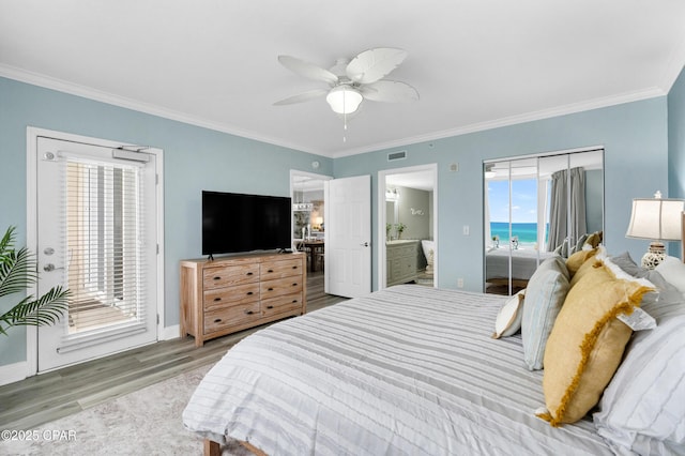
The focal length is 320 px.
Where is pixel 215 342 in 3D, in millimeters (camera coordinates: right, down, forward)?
(-1376, 1237, 3480)

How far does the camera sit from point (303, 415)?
3.92 ft

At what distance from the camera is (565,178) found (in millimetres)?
3582

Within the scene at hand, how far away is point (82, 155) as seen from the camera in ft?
9.74

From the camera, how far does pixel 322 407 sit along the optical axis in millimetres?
1167

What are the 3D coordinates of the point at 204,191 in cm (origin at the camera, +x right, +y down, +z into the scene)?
(-161, -43, 375)

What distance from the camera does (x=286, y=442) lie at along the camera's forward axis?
1.22 m

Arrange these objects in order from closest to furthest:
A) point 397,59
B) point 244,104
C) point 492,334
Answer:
point 492,334
point 397,59
point 244,104

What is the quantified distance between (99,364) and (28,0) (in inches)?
110

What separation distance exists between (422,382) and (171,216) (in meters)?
3.34

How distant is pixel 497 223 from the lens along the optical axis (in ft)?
13.2

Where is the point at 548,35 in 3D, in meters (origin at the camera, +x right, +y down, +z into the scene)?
(1.39, -1.30, 2.17)

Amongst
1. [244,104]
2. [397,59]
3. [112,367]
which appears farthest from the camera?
[244,104]

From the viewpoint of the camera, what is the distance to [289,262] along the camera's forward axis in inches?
168

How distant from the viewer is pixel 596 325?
937 millimetres

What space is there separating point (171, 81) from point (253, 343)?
2473 millimetres

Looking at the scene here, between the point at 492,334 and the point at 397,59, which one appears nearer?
the point at 492,334

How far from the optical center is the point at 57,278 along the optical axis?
2.83 m

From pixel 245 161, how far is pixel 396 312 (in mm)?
3137

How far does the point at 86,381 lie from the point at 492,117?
189 inches

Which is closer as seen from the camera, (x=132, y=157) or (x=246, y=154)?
(x=132, y=157)

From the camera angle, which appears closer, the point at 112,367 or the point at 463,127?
the point at 112,367

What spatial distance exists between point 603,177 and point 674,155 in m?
0.60
